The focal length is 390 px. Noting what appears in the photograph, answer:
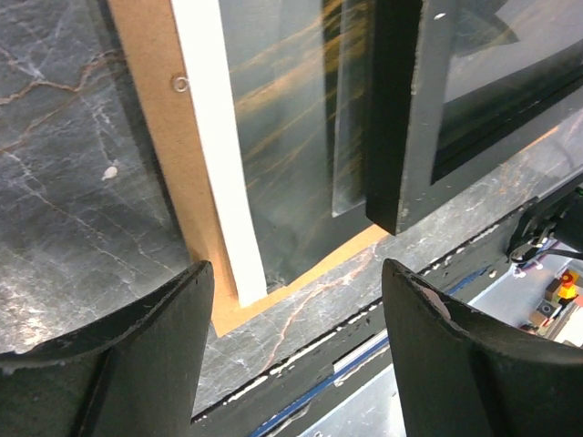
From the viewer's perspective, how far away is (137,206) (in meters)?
0.129

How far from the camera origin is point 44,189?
109 mm

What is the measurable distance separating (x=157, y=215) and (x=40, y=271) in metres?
0.038

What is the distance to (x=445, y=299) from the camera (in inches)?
4.00

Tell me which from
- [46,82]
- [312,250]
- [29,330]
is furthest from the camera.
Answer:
[312,250]

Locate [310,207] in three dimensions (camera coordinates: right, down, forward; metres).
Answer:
(0.008, -0.005, 0.175)

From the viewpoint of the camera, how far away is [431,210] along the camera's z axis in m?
0.192

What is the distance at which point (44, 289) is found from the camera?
0.125 metres

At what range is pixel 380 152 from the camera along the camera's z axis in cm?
16.3

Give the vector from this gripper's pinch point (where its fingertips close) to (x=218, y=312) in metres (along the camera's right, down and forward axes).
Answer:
(-0.035, 0.024, 0.031)

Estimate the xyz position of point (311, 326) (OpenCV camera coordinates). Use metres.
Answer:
(0.013, 0.068, 0.247)

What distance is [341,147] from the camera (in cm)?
16.5

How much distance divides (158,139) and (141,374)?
0.068 meters

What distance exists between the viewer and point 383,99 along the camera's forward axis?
0.484 feet

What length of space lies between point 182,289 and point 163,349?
0.021m

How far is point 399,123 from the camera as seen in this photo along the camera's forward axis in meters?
0.146

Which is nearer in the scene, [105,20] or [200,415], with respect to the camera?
[105,20]

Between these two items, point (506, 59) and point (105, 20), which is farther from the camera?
point (506, 59)

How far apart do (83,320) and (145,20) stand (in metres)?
0.102

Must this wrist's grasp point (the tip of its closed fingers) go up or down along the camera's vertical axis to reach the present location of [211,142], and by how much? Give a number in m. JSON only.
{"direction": "up", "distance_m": 0.044}

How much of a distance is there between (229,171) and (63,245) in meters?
0.056

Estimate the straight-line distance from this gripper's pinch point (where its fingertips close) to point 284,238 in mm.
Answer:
29

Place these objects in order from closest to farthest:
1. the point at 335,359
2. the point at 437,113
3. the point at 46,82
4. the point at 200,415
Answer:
the point at 46,82 → the point at 437,113 → the point at 200,415 → the point at 335,359

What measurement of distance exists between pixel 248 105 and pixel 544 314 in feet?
2.974

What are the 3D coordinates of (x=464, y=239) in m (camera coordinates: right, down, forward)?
(0.149, 0.018, 0.335)

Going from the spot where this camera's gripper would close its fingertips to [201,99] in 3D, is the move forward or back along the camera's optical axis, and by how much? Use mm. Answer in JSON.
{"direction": "back", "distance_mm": 31}

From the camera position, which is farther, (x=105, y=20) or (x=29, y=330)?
(x=29, y=330)
